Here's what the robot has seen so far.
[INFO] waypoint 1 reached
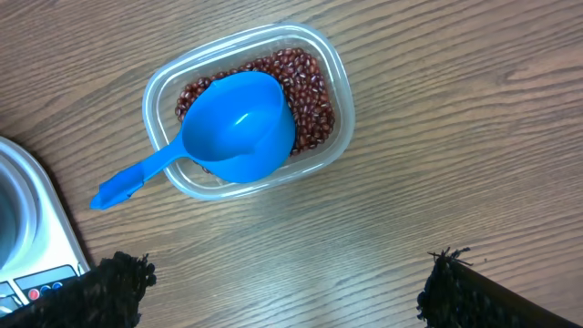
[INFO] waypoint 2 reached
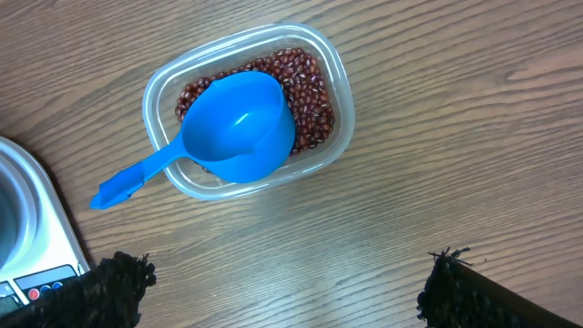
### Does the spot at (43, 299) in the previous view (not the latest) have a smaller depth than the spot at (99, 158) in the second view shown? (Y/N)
Y

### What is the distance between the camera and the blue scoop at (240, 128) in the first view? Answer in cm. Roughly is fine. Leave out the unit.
27

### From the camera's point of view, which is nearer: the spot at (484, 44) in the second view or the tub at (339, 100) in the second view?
tub at (339, 100) in the second view

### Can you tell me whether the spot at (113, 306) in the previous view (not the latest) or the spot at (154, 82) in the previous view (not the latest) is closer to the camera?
spot at (113, 306) in the previous view (not the latest)

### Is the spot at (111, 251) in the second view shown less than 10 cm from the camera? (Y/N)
N

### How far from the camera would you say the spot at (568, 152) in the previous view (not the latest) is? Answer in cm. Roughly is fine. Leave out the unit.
30

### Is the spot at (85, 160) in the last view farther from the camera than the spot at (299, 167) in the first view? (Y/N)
Y

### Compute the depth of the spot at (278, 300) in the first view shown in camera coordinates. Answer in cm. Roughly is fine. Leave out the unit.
34

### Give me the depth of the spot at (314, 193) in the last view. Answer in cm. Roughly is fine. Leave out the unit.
32

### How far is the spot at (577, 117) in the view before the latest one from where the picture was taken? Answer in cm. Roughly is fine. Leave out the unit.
29

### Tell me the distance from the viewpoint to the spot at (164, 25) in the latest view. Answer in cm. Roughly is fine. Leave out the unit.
29

